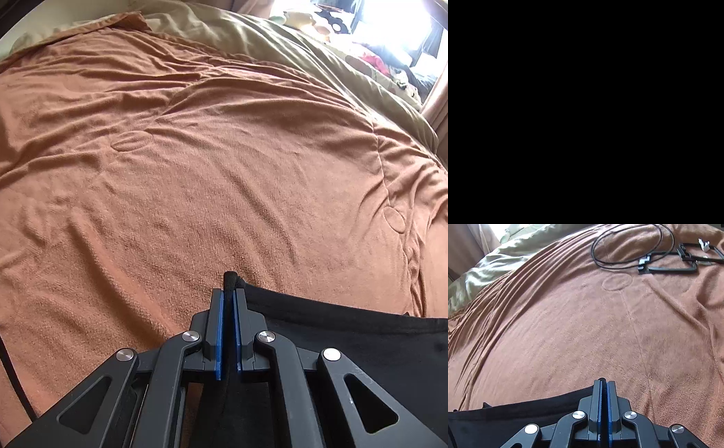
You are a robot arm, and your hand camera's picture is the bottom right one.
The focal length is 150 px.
Is it the orange blanket seen at (655, 340) or the surface at (714, 361) that's farther from the camera? the orange blanket seen at (655, 340)
camera to the olive duvet seen at (531, 235) distance pls
(in inches) roughly 27.8 inches
depth from camera for the surface at (718, 436)
(in inches) roughly 3.4 inches
Which one is farther, camera-wise: the surface at (596, 302) or the surface at (583, 395)? the surface at (596, 302)
Along the viewing direction, how far away is the surface at (571, 387) (inches)? roughly 7.9 inches
Estimate depth: the surface at (690, 249). (in inches) roughly 10.2 inches
Camera distance of the surface at (588, 419) (inches)? roughly 3.1 inches
In the actual world, the olive duvet seen at (531, 235) is how far from the surface at (583, 395) (inches)? roughly 34.6 inches
